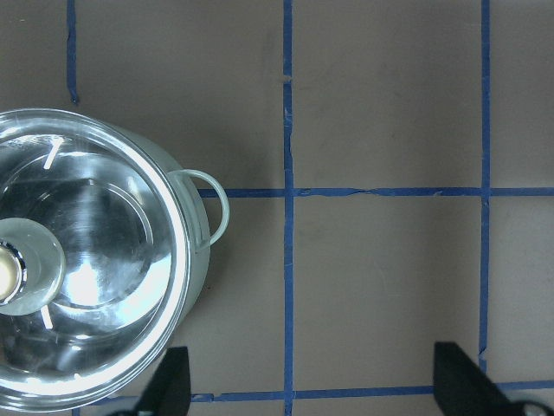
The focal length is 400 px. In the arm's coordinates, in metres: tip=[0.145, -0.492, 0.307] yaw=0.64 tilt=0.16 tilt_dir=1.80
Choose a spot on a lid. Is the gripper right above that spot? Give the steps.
Lid: pixel (95, 259)
Where the gripper would land: (273, 268)
Offset right in the picture ≈ -0.187 m
Offset up in the picture ≈ 0.018 m
Picture right, in the arm's axes = (cos(yaw), sin(yaw)) = (cos(0.64), sin(0.64)) = (0.802, 0.597)
Picture up, in the arm's axes = (-sin(yaw), cos(yaw)) = (-0.597, 0.802)
Move = offset right × picture right + offset up × picture up = -0.187 × (0.802, 0.597) + 0.018 × (-0.597, 0.802) = (-0.161, -0.097) m
Goal = tip + move = (0.145, -0.492) + (-0.161, -0.097) = (-0.016, -0.589) m
Distance to move = √((-0.161)² + (-0.097)²) = 0.188 m
Lined up (within 0.02 m)? 0.188 ≥ 0.02, so no
